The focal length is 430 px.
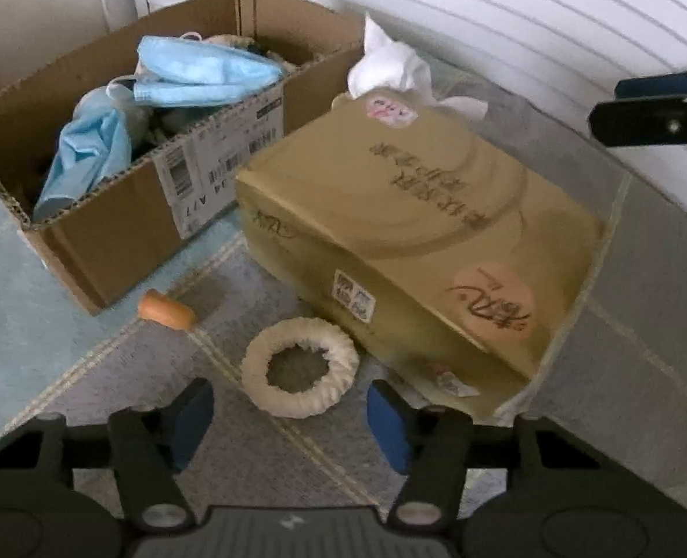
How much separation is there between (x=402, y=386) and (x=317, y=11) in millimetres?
236

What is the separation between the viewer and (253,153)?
0.679ft

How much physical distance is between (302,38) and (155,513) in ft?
0.978

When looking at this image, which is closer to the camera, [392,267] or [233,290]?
[392,267]

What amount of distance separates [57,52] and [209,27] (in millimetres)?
638

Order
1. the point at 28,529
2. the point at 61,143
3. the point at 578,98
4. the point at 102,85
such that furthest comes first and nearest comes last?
the point at 578,98
the point at 102,85
the point at 61,143
the point at 28,529

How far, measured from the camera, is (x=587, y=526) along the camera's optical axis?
0.052 meters

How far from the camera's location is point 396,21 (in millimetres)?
366

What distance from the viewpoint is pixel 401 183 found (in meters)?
0.159

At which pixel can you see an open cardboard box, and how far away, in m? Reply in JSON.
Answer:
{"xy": [110, 220], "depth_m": 0.155}

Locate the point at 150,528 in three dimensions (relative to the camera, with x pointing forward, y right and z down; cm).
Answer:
(5.2, -2.8, 3.8)

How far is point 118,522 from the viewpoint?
2.00 inches

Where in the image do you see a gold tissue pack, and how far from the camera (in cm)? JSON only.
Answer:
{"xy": [418, 220], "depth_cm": 15.0}

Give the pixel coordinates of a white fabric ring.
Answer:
(299, 369)

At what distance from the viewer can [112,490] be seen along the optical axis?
142 millimetres

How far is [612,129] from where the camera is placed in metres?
0.143

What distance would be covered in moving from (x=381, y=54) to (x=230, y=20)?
0.154 m

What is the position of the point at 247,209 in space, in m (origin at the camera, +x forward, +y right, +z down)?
(0.174, -0.039, -0.029)

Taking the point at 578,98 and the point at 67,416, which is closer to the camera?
the point at 67,416

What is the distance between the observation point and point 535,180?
0.171 m
